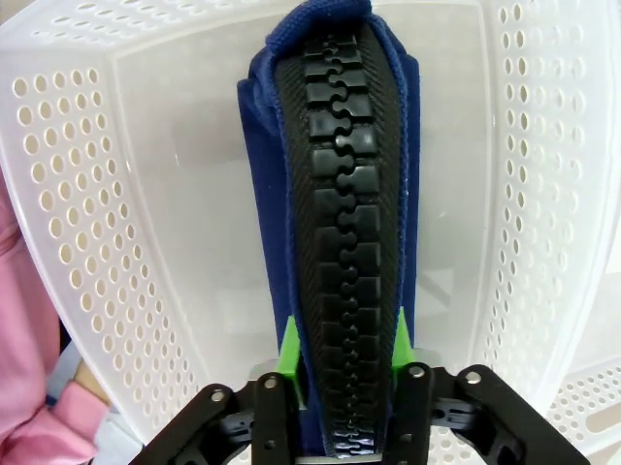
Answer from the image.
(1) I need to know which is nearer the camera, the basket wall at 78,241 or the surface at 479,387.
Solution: the surface at 479,387
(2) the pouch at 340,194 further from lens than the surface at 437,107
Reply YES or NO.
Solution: NO
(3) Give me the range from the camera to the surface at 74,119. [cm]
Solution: 12.4 cm
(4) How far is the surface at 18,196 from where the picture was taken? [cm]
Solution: 9.9 cm
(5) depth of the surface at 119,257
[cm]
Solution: 15.5 cm
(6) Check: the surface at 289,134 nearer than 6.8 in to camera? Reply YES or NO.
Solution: YES
